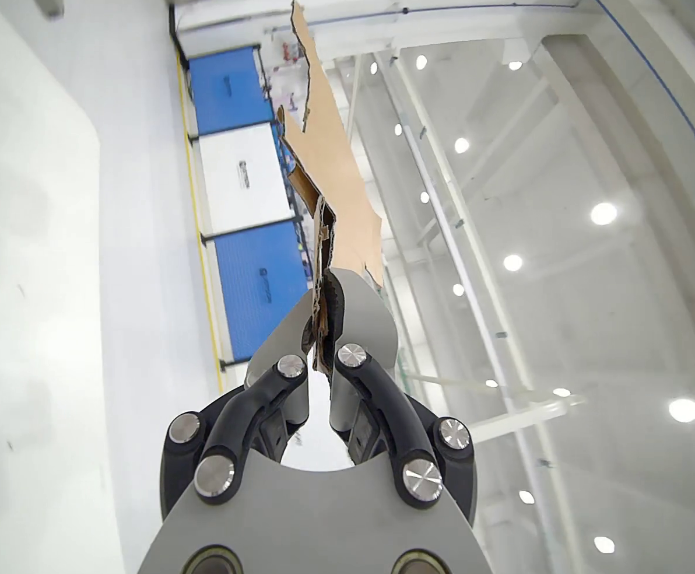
Could you tell me how far apart point (375, 12) and point (295, 447) really are (feet)? Roughly is fine. Answer in a sentence.
I'd say 16ft.
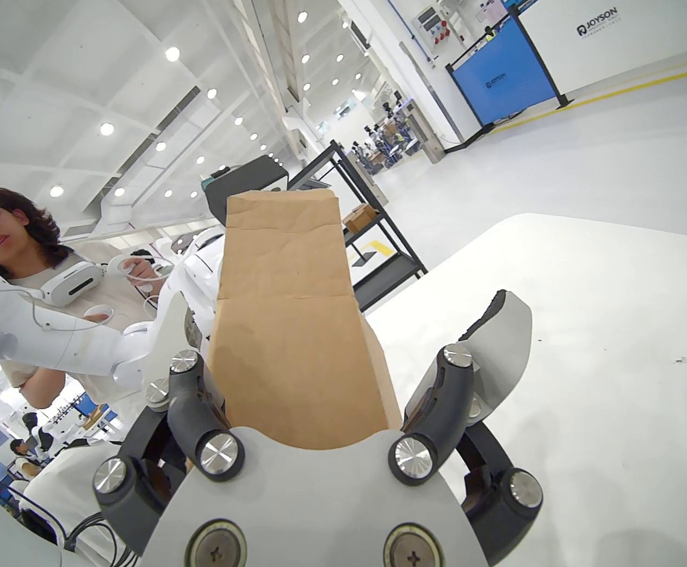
Could you tell me how far apart the black rack at (390, 277) and point (569, 382) really are (feet)? Roughly is fine. Answer in a sentence.
I'd say 4ft.
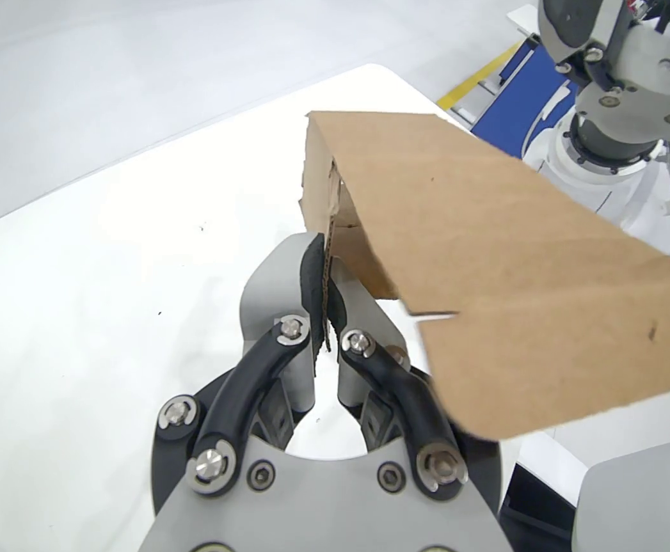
Could you tell me how far apart point (36, 38) and point (315, 442) really are (feet)? Roughly is fine. Answer in a sentence.
I'd say 7ft.
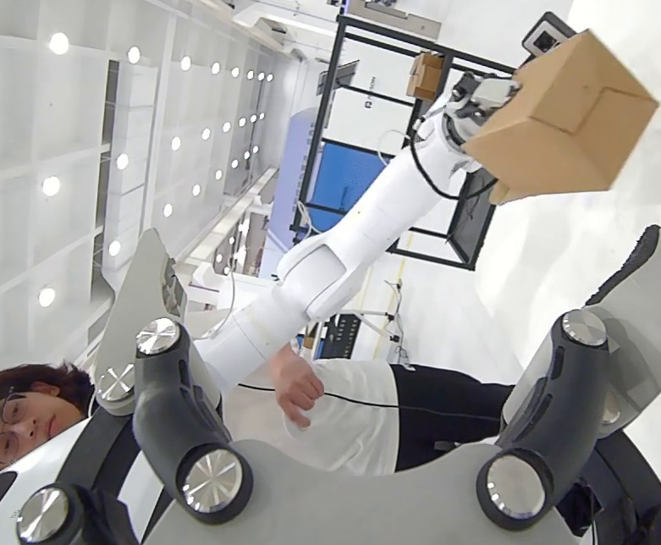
Could you tell me how far apart the carton at (566, 118) and point (252, 49) really are (feet)? Roughly is fine. Answer in a sentence.
I'd say 22ft.
